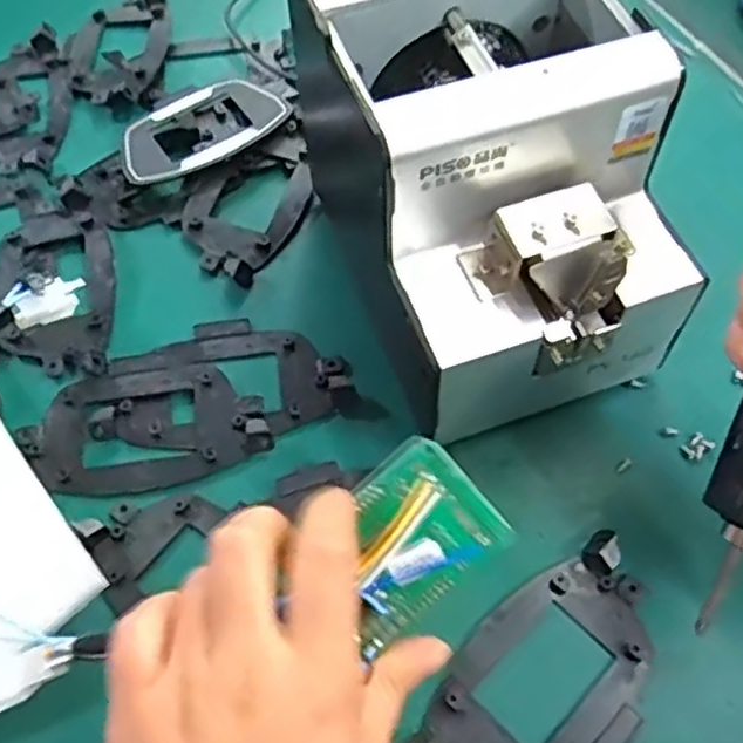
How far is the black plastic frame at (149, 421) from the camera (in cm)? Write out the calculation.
Endpoints: (42, 481), (346, 360)
Real span ≈ 15.9 cm
Span in the image = √((346 - 42)² + (481 - 360)²) = 327 px
Focal length ≈ 790 px
Distance from the camera = focal length · real span / span in the image = 790 · 15.9 / 327 = 38.4 cm
